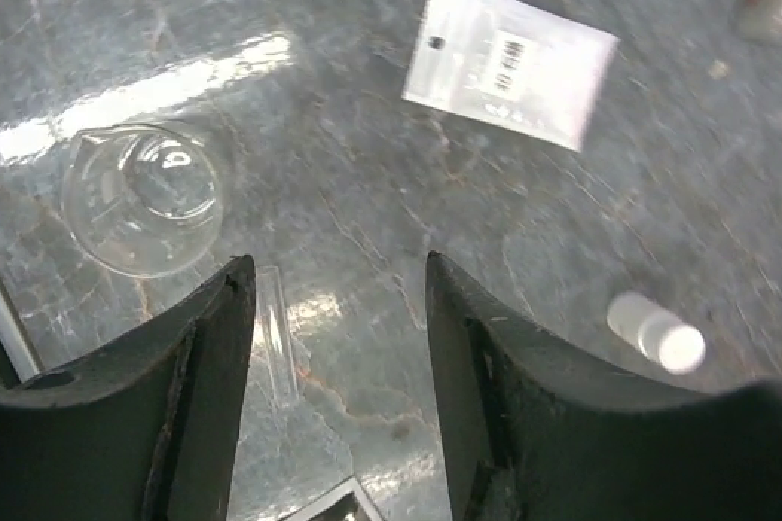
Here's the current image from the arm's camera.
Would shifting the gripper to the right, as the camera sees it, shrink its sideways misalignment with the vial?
yes
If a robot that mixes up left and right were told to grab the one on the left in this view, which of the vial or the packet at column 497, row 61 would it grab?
the vial
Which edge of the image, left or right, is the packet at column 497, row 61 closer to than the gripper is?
right
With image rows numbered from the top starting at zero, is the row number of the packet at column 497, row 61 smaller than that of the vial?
yes
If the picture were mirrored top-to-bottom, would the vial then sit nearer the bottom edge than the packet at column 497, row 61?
no
